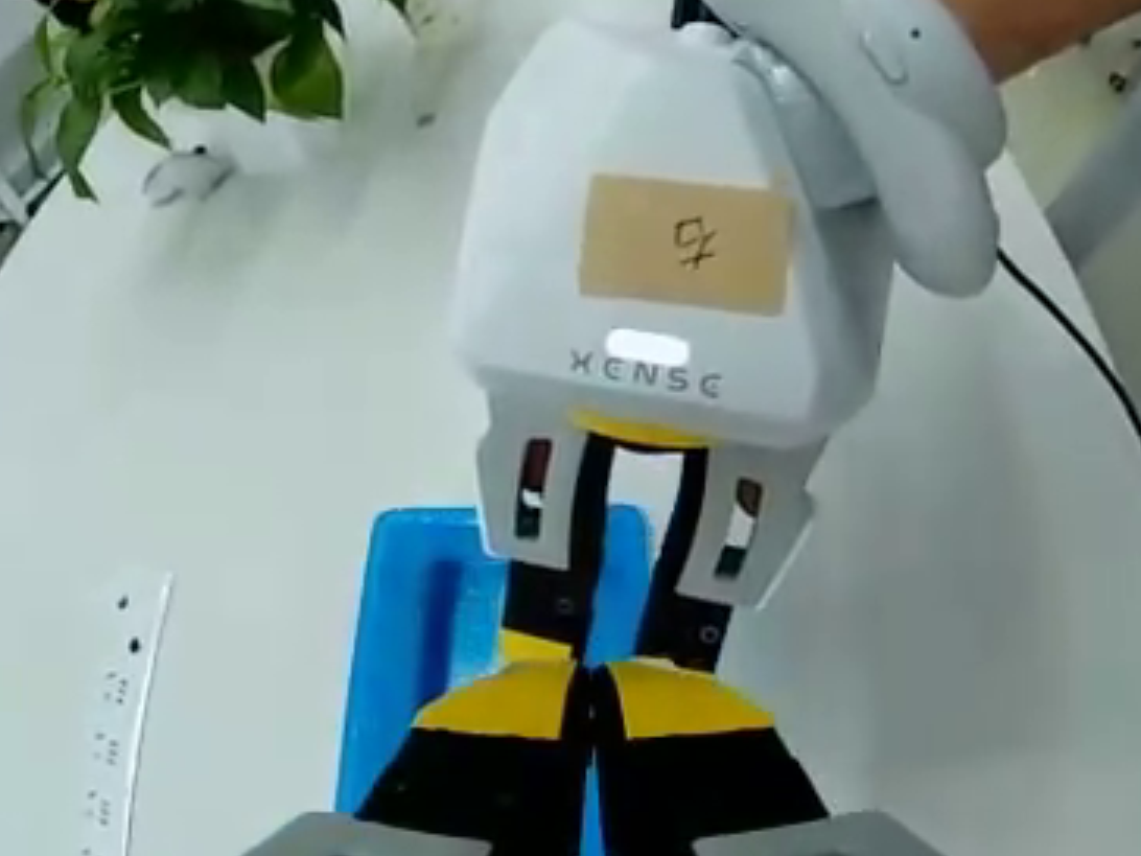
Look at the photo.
To pick up the tan sticker near (659, 243), how wide is it across (inches)?
Answer:
approximately 0.6 inches
What's the physical length of the tan sticker near (659, 243) (inches)?
Answer:
approximately 1.0 inches
